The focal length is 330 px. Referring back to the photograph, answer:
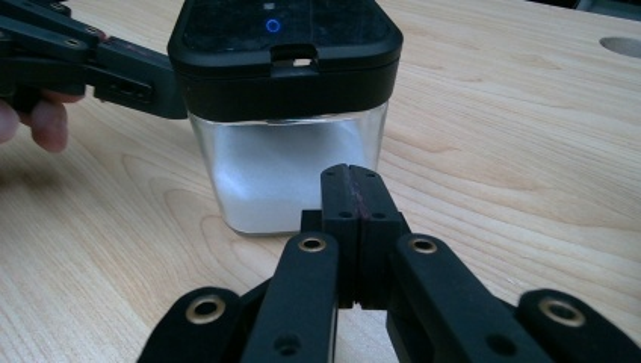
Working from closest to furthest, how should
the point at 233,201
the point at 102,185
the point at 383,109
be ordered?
1. the point at 383,109
2. the point at 233,201
3. the point at 102,185

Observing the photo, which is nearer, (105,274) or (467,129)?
(105,274)

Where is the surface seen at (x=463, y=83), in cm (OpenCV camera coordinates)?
(11.1, -7.6, 25.4)

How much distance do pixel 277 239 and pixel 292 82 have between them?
8.0 centimetres

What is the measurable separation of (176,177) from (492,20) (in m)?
0.358

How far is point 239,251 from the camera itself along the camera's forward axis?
0.147 meters

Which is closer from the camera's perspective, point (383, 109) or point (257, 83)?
point (257, 83)

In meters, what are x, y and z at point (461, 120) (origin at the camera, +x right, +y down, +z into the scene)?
(0.096, -0.041, 0.221)

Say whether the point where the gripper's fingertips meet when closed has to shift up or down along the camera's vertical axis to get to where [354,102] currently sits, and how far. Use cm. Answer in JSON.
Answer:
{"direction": "up", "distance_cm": 3.2}

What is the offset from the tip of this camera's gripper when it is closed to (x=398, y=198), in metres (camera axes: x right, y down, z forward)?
(0.032, 0.003, 0.058)

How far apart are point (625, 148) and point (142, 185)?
284 millimetres

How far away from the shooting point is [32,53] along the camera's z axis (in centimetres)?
12.2

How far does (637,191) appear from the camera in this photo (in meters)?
0.175

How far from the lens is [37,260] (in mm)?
144

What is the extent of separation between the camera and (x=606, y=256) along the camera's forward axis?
14.7 cm

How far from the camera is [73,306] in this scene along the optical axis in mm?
129

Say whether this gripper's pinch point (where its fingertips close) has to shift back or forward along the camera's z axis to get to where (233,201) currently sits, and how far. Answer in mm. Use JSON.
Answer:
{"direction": "forward", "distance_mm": 24}

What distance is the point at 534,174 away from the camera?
18.4cm

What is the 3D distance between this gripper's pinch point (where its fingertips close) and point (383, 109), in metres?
0.035

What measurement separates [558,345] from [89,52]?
0.175 m

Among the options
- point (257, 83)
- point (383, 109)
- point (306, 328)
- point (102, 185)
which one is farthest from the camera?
point (102, 185)

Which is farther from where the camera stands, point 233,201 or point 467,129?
point 467,129

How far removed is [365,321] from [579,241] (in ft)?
0.363

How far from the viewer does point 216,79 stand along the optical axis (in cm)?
9.4

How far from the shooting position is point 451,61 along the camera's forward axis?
28.2 cm

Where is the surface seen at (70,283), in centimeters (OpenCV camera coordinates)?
(-10.4, 4.3, 13.6)

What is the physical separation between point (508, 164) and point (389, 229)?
147 millimetres
